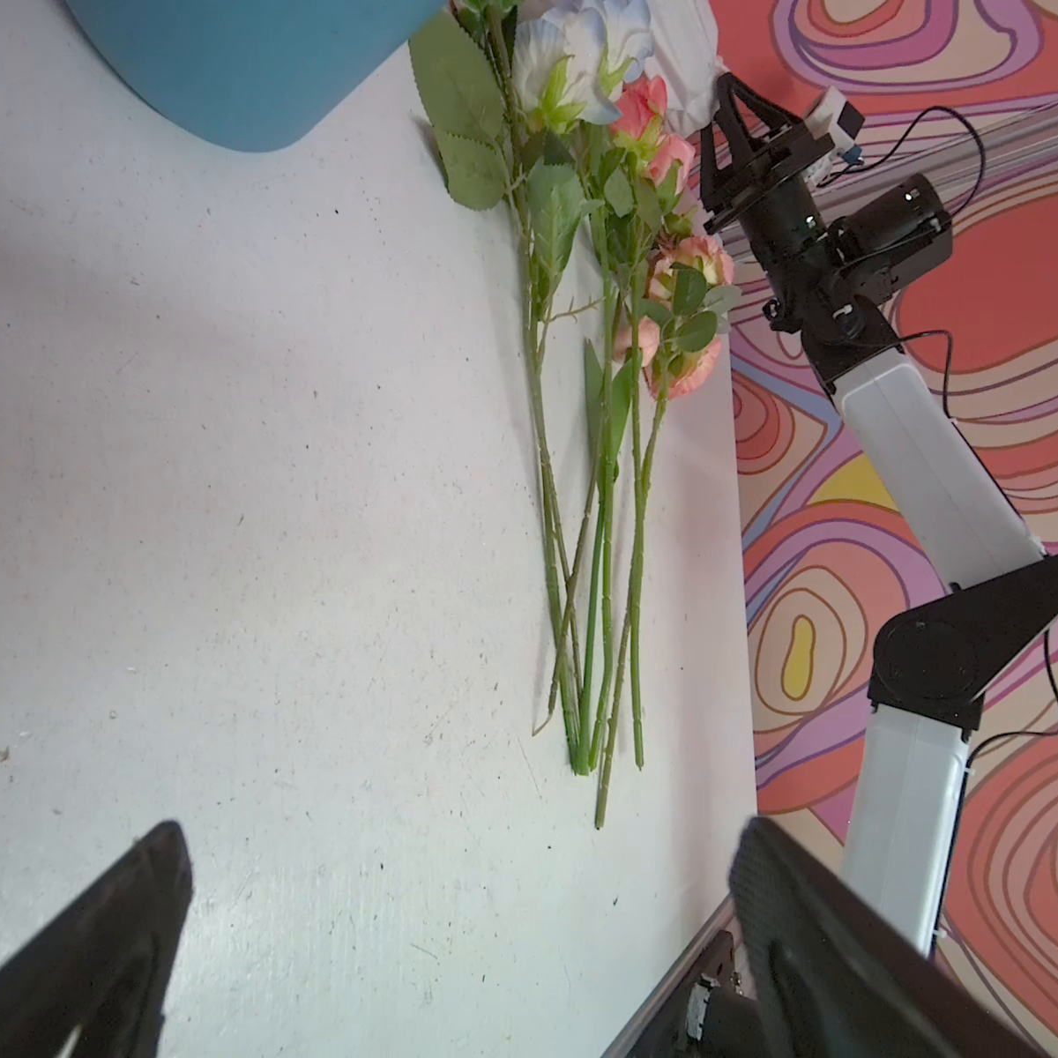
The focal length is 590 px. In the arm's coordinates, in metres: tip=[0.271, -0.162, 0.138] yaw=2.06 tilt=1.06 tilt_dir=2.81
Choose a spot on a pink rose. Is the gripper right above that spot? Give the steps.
Pink rose: pixel (648, 324)
Spot straight below the gripper: (118, 755)
Error right in the picture ≈ 0.336 m
Error up in the picture ≈ 0.245 m
Picture right, in the arm's axes = (cos(yaw), sin(yaw)) = (cos(2.06), sin(2.06)) = (-0.470, 0.883)
Picture up, in the arm's axes = (-sin(yaw), cos(yaw)) = (-0.883, -0.470)
Move = error right * picture right + error up * picture up = 0.336 * (-0.470, 0.883) + 0.245 * (-0.883, -0.470) = (-0.374, 0.182) m
Goal = tip + move = (0.271, -0.162) + (-0.374, 0.182) = (-0.103, 0.020) m
Distance to move = sqrt((-0.374)^2 + 0.182^2) = 0.416 m
Lined up (within 0.02 m)? 0.416 >= 0.02, so no
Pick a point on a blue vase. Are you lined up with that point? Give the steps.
Blue vase: pixel (242, 68)
Spot straight below the gripper: (118, 755)
Error right in the picture ≈ 0.000 m
Error up in the picture ≈ 0.188 m
Picture right, in the arm's axes = (cos(yaw), sin(yaw)) = (cos(2.06), sin(2.06)) = (-0.470, 0.883)
Picture up, in the arm's axes = (-sin(yaw), cos(yaw)) = (-0.883, -0.470)
Move = error right * picture right + error up * picture up = 0.000 * (-0.470, 0.883) + 0.188 * (-0.883, -0.470) = (-0.166, -0.088) m
Goal = tip + move = (0.271, -0.162) + (-0.166, -0.088) = (0.105, -0.250) m
Distance to move = sqrt((-0.166)^2 + (-0.088)^2) = 0.188 m
Lined up (within 0.02 m)? 0.188 >= 0.02, so no
